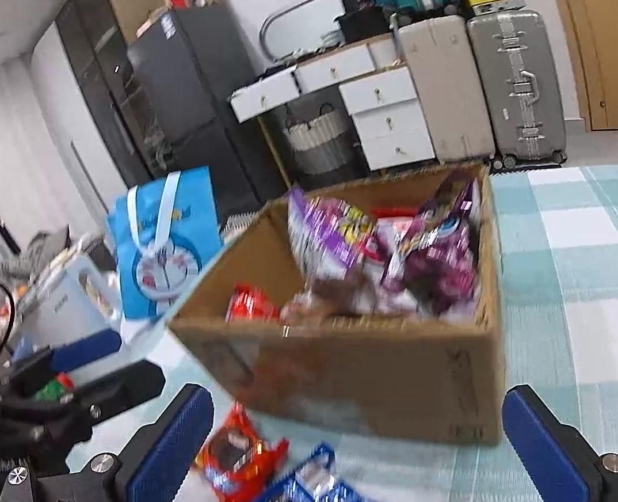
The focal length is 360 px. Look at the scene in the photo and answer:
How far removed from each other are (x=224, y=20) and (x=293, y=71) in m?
0.898

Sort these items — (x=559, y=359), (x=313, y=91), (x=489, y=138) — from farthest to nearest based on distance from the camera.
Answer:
(x=313, y=91), (x=489, y=138), (x=559, y=359)

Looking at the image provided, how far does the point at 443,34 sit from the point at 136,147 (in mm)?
2343

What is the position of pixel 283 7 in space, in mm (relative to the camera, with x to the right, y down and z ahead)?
(-220, -1591, 1898)

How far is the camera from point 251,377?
213mm

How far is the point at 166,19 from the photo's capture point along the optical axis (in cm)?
168.6

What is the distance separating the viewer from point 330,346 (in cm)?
15.1

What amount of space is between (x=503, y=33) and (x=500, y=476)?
1634 mm

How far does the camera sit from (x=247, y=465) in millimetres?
190

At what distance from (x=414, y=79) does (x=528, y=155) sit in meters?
0.650

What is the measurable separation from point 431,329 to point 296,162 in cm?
201.0

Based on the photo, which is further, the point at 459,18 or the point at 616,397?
the point at 459,18

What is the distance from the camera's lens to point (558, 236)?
0.282 meters

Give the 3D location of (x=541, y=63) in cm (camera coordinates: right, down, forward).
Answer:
(96.1, -86.4, 113.2)

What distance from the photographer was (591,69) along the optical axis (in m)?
1.371

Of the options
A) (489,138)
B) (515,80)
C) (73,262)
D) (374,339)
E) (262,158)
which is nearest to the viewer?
(374,339)

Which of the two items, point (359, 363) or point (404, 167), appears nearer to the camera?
point (359, 363)

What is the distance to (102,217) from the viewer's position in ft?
10.634

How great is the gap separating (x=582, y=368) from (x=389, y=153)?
1.704 m

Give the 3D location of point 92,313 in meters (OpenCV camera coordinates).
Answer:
(-0.433, 0.107, 0.594)

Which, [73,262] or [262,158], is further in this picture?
[262,158]

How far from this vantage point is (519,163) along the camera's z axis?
143.5 cm

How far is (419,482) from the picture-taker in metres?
0.161
